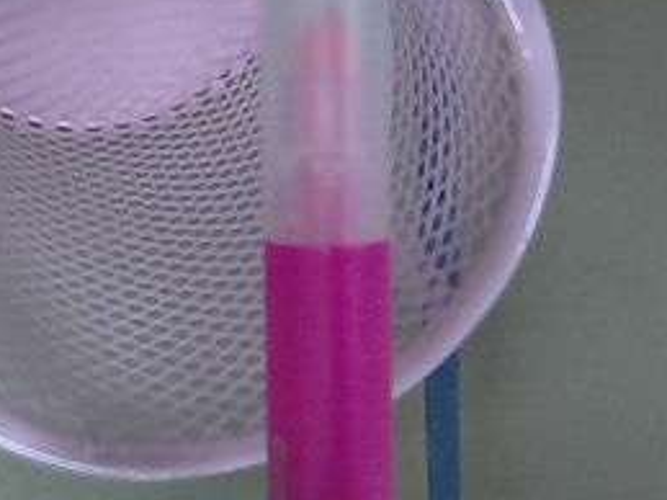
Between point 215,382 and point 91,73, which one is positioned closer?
point 215,382

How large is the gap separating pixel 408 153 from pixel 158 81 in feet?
0.239

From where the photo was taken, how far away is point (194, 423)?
173 mm

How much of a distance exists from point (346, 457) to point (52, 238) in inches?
3.13

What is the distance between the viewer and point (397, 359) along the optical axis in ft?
0.566

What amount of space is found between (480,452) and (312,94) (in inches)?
8.71

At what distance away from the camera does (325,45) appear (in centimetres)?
13.9

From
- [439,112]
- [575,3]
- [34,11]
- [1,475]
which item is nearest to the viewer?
[439,112]

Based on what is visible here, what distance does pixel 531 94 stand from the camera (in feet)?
0.501

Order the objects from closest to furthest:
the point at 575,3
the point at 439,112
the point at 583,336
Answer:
the point at 439,112
the point at 575,3
the point at 583,336

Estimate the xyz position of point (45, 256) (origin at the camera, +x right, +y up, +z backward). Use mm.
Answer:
(-47, -1, -194)

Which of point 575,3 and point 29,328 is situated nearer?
point 29,328

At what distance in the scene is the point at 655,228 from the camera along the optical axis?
0.314 meters

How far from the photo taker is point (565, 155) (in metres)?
0.291

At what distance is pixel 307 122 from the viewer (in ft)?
0.458

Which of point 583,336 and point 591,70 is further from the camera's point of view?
point 583,336

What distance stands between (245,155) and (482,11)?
0.257ft

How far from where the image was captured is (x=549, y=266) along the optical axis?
31.0 centimetres

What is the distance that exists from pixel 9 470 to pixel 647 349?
0.176 meters

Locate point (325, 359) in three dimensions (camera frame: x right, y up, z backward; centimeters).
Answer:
(-0.1, -1.3, -14.1)

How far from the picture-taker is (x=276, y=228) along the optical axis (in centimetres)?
14.3

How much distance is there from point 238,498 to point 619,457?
0.388 feet

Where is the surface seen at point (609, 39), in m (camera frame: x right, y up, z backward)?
(0.062, 0.047, -0.276)
